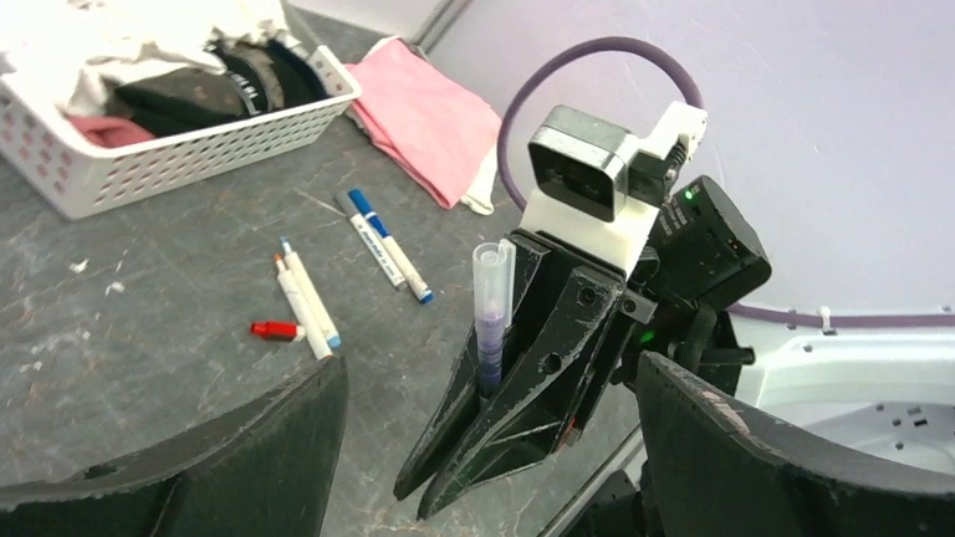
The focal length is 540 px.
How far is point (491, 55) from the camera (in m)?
0.872
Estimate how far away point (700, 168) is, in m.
0.734
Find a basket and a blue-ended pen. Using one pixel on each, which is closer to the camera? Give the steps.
Basket: at (92, 179), depth ≈ 33.6 cm
Blue-ended pen: at (418, 286), depth ≈ 56.2 cm
Compare the depths: 33.6 < 56.2
Closer to the camera: basket
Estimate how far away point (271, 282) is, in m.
0.455
